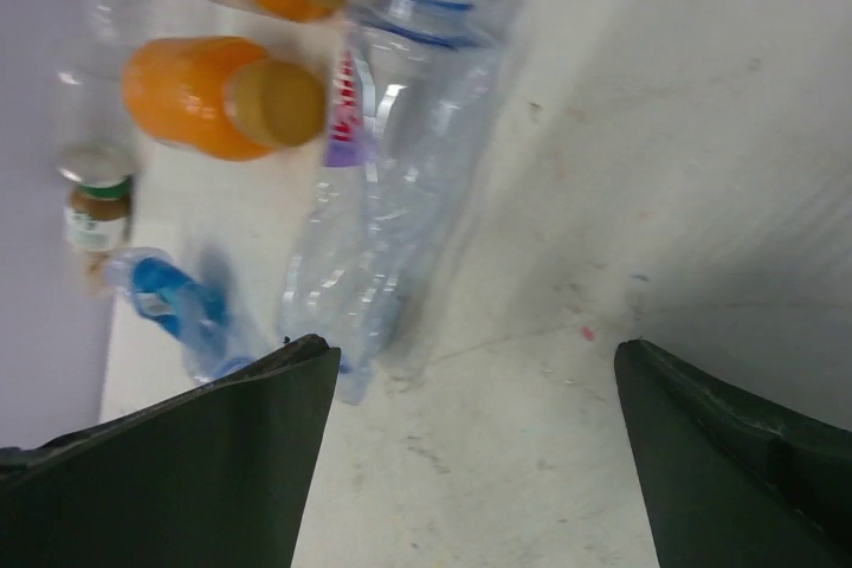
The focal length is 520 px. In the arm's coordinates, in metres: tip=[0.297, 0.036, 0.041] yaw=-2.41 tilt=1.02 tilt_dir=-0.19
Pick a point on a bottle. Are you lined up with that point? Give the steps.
Bottle: pixel (221, 101)
Where the gripper would land if lowered straight down: (547, 328)
Error right in the image ≈ -0.161 m
Error up in the image ≈ 0.093 m
Image right, in the arm's axes = (cos(yaw), sin(yaw)) = (cos(-2.41), sin(-2.41)) = (-0.744, -0.668)
Image up, in the arm's axes = (-sin(yaw), cos(yaw)) = (0.668, -0.744)
Move = error right · image right + error up · image up = -0.161 · (-0.744, -0.668) + 0.093 · (0.668, -0.744) = (0.182, 0.038) m
Goal = tip + move = (0.297, 0.036) + (0.182, 0.038) = (0.479, 0.074) m
Length of the move = √(0.182² + 0.038²) = 0.186 m
Lined up (within 0.02 m)? 0.186 ≥ 0.02, so no
